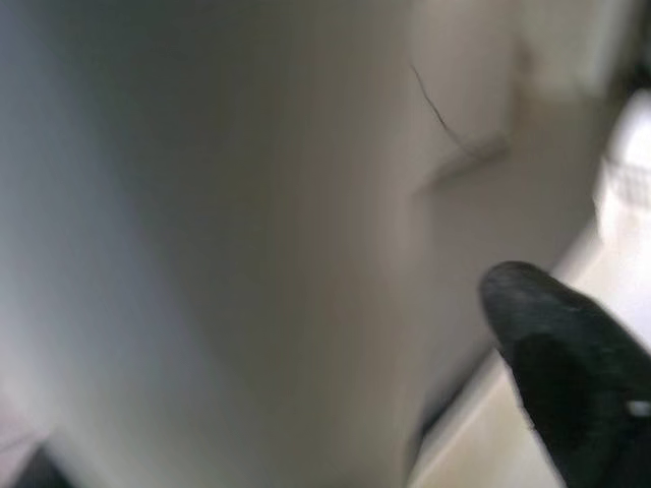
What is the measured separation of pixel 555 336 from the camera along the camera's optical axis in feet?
0.223

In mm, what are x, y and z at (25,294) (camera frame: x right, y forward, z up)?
(-73, 98, -13)

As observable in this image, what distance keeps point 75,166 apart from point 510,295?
0.101 meters

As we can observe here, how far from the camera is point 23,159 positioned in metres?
0.090

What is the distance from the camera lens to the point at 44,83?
0.087 metres

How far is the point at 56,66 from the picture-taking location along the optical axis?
0.086 m

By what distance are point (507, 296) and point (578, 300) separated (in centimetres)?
1.6

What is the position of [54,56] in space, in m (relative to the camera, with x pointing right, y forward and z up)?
(-0.058, 0.086, 0.039)

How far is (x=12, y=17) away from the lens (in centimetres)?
8.3

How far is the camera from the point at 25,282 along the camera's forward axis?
0.319 feet

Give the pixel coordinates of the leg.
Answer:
(234, 224)

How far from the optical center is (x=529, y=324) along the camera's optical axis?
0.249 feet

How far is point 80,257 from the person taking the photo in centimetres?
9.7

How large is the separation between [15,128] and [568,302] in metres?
0.118

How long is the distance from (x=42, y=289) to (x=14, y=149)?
0.033 metres
